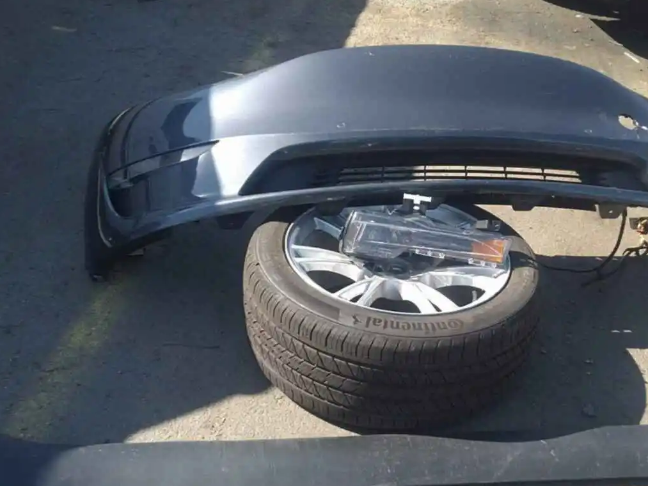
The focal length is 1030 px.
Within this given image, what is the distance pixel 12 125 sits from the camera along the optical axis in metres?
4.72

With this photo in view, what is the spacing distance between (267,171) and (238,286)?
600 millimetres

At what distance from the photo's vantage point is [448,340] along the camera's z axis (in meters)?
2.89

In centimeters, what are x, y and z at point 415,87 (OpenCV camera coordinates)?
(31, -52, 351)

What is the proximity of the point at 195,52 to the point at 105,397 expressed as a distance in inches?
109

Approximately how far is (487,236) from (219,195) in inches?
34.1

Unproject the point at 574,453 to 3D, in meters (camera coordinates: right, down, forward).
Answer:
(0.74, 0.62, 3.00)

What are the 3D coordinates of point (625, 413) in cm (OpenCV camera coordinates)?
(97, 55, 326)

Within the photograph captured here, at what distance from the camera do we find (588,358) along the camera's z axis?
350 cm

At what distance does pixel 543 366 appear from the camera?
3437 mm

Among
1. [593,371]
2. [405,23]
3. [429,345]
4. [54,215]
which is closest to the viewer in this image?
[429,345]

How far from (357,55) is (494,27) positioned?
2721 mm

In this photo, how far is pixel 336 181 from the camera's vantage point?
3335mm

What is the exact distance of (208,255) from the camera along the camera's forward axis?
390cm

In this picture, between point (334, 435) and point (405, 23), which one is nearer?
point (334, 435)

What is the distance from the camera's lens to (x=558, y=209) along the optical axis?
4.29 meters

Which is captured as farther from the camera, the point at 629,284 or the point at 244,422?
the point at 629,284

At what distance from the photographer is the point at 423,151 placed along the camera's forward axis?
333 centimetres

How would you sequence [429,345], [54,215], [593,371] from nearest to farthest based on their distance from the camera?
[429,345] → [593,371] → [54,215]

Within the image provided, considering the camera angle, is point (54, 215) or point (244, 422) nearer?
point (244, 422)

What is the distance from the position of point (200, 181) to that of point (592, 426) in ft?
4.84

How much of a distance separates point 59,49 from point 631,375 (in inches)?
137

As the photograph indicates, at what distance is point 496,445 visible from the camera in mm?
3008
